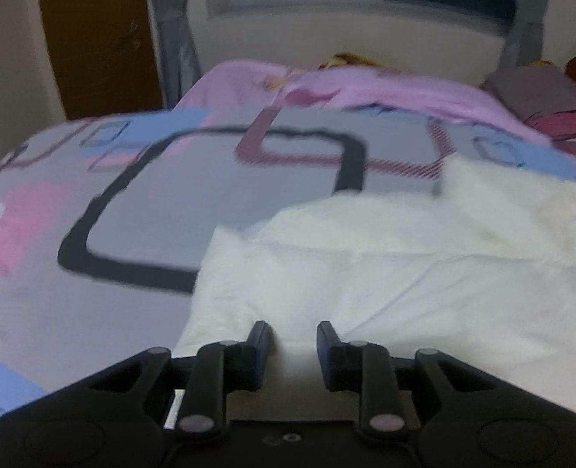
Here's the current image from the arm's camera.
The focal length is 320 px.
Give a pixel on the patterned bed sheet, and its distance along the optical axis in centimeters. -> [149, 221], 26.4 cm
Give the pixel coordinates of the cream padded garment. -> [431, 273]
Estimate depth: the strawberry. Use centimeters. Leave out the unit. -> can't see any strawberry
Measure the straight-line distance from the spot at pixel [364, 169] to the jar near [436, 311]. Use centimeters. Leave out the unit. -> no jar visible
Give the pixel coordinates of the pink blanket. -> [344, 86]
